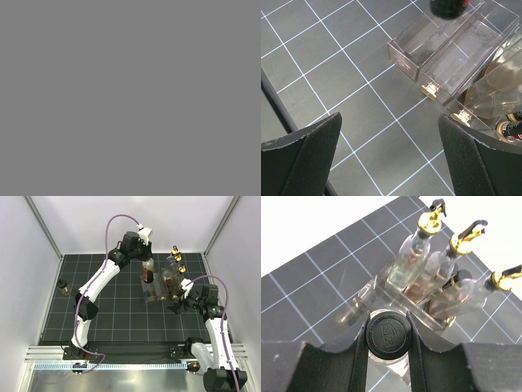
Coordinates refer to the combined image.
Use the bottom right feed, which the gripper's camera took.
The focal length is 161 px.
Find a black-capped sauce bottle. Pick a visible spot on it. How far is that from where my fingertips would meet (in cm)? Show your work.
Where the fingertips would meet: at (388, 314), depth ≈ 14.9 cm
Black-capped sauce bottle: at (389, 335), depth ≈ 10.8 cm
Forward = object depth - fingertip depth = 10.8 - 14.9 = -4.1 cm
Right of the fingertips ≈ 0.2 cm
Down from the fingertips ≈ 0.9 cm
Straight-line distance = √(forward² + right² + down²) = √((-4.1)² + 0.2² + 0.9²) = 4.2 cm
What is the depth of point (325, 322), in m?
0.418
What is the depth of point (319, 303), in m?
0.429
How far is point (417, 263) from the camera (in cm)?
30.5
